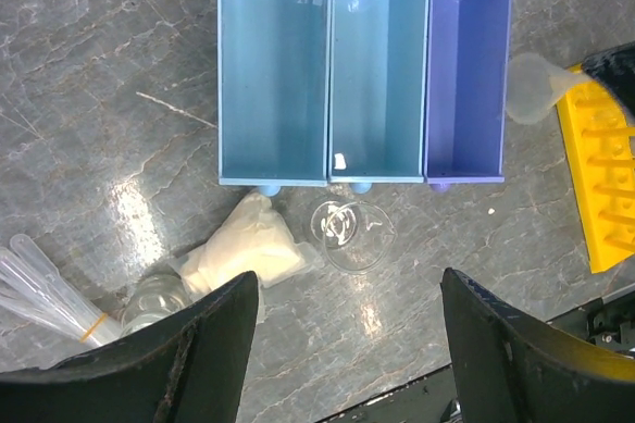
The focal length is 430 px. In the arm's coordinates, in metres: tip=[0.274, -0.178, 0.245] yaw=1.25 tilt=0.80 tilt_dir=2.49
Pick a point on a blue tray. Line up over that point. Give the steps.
Blue tray: at (274, 16)
Where the gripper would land: (272, 215)
Offset right in the picture ≈ 0.009 m
Offset up in the picture ≈ 0.161 m
Picture right, in the arm's axes = (cos(yaw), sin(yaw)) = (cos(1.25), sin(1.25)) = (0.315, 0.949)
Picture up, in the arm's axes = (-sin(yaw), cos(yaw)) = (-0.949, 0.315)
Move = offset right · picture right + offset up · picture up = 0.009 · (0.315, 0.949) + 0.161 · (-0.949, 0.315) = (-0.150, 0.059) m
New position = tip + move = (0.274, -0.178) + (-0.150, 0.059) = (0.124, -0.119) m
Distance to move = √((-0.150)² + 0.059²) = 0.161 m
Lined up already (within 0.02 m)? 0.161 ≥ 0.02, so no
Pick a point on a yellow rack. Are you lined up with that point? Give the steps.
Yellow rack: at (595, 129)
Where the gripper would land: (272, 215)
Offset right in the picture ≈ 0.337 m
Offset up in the picture ≈ 0.077 m
Picture right, in the arm's axes = (cos(yaw), sin(yaw)) = (cos(1.25), sin(1.25)) = (0.315, 0.949)
Picture up, in the arm's axes = (-sin(yaw), cos(yaw)) = (-0.949, 0.315)
Move = offset right · picture right + offset up · picture up = 0.337 · (0.315, 0.949) + 0.077 · (-0.949, 0.315) = (0.033, 0.344) m
New position = tip + move = (0.274, -0.178) + (0.033, 0.344) = (0.307, 0.166) m
Distance to move = √(0.033² + 0.344²) = 0.346 m
Lined up (within 0.02 m)? 0.346 ≥ 0.02, so no
